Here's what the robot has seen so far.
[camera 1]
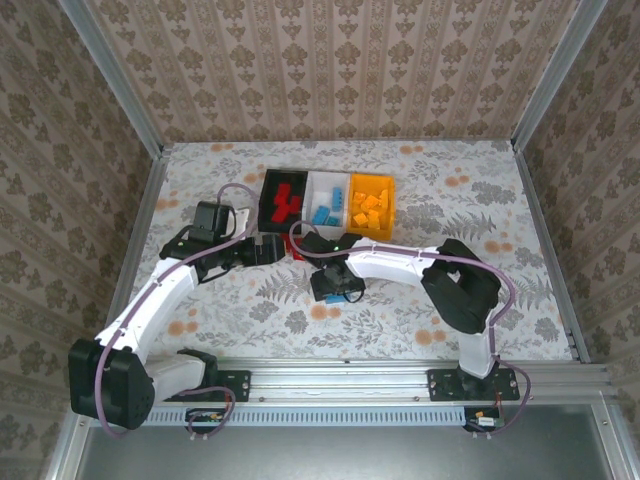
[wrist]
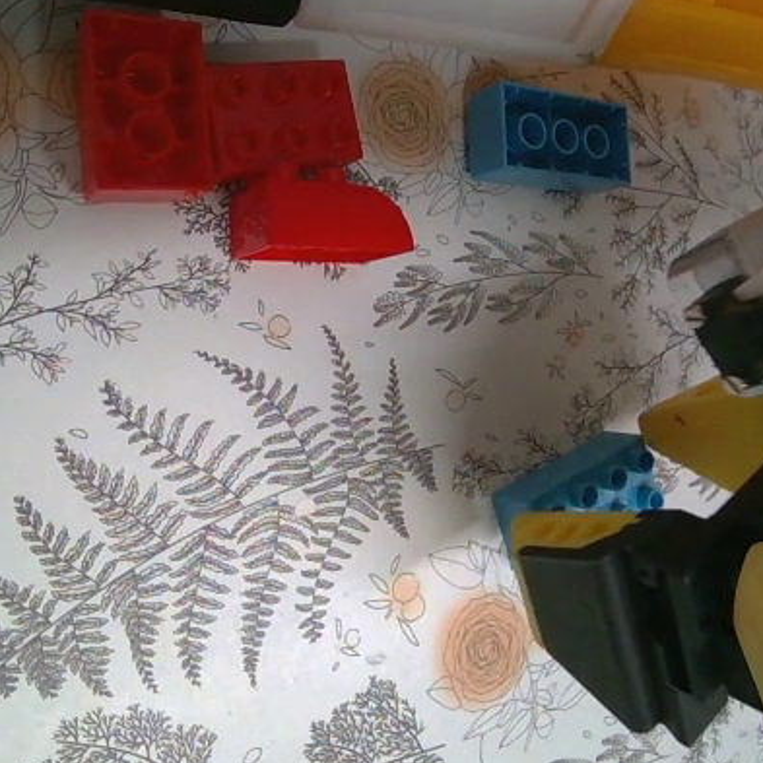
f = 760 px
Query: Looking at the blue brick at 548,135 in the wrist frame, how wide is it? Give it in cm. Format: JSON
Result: {"value_cm": 3.5}
